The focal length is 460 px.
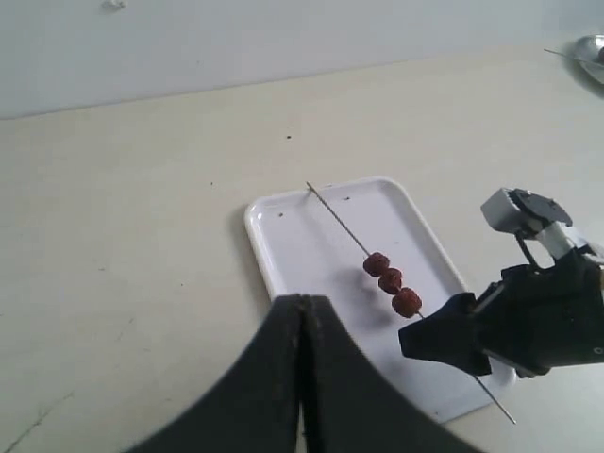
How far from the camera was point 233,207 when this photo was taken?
0.501 meters

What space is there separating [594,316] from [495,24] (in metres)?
0.618

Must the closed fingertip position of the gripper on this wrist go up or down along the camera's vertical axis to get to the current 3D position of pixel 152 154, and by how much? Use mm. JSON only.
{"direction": "up", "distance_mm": 90}

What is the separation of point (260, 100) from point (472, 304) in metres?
0.398

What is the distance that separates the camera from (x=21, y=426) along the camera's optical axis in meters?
0.343

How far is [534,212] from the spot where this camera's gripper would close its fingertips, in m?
0.235

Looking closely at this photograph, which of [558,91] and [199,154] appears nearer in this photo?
[199,154]

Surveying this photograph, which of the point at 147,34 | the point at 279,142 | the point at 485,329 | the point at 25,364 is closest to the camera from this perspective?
the point at 485,329

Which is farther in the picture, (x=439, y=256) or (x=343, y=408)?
(x=439, y=256)

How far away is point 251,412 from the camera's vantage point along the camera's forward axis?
68 mm

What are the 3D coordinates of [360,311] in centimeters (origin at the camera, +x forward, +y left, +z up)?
(44.3, -5.8, -10.1)

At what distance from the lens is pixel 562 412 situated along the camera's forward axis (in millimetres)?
412

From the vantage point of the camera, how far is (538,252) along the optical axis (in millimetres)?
526

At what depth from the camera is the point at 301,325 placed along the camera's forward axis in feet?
0.323

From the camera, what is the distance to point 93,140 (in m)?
0.533

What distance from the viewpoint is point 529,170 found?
2.015ft

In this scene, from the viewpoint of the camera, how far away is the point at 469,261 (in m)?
0.504

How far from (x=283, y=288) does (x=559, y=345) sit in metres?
0.238

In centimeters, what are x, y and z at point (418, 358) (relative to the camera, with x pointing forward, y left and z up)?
(37.0, -9.4, -12.1)

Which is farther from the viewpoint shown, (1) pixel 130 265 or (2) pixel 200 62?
(2) pixel 200 62

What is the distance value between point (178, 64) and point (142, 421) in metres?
0.398

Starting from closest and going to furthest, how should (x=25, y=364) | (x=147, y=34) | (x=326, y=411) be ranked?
(x=326, y=411)
(x=25, y=364)
(x=147, y=34)

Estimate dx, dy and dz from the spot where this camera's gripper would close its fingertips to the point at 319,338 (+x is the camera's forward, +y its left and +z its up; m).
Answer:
(-0.027, -0.002, 0.006)

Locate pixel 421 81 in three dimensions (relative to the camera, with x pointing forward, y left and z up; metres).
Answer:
(0.708, -0.184, 0.188)

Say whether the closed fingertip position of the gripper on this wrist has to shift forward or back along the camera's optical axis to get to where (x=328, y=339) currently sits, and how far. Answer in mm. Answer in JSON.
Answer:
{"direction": "back", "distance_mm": 28}

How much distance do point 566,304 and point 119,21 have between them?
0.483 metres

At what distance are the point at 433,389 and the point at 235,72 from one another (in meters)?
0.441
